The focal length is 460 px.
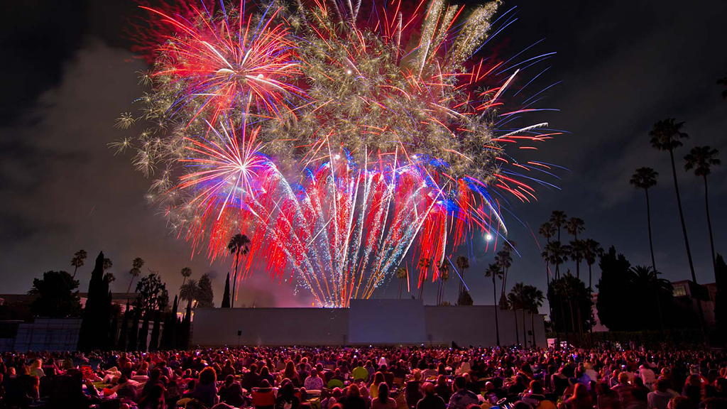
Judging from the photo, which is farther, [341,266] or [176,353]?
[341,266]

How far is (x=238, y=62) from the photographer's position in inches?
963

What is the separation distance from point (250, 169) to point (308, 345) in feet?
103

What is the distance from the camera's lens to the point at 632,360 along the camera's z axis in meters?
22.4

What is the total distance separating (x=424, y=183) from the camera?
102 ft

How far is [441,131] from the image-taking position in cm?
2772

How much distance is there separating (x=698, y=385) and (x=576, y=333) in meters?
75.2

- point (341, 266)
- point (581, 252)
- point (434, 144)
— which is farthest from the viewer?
point (581, 252)

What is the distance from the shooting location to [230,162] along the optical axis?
28922 mm

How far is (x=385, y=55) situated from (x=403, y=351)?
18.8 metres

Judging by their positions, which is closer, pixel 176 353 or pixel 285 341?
pixel 176 353

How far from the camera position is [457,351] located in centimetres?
3234

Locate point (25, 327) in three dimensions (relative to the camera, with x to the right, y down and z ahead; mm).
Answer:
(-37104, 13510, 50500)

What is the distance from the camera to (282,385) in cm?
830

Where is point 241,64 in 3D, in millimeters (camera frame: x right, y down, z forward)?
(-6533, -7442, 24562)

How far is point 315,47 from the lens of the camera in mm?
25250

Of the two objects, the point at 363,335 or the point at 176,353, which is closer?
the point at 176,353

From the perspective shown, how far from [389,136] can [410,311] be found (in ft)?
85.0

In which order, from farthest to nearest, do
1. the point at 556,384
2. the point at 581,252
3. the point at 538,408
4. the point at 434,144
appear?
the point at 581,252 > the point at 434,144 > the point at 556,384 > the point at 538,408

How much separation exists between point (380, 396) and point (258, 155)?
76.9 feet

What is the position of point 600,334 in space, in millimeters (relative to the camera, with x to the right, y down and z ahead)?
(34041, 18572, 66000)

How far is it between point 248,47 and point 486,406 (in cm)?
2150

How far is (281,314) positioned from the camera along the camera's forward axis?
55.9 m
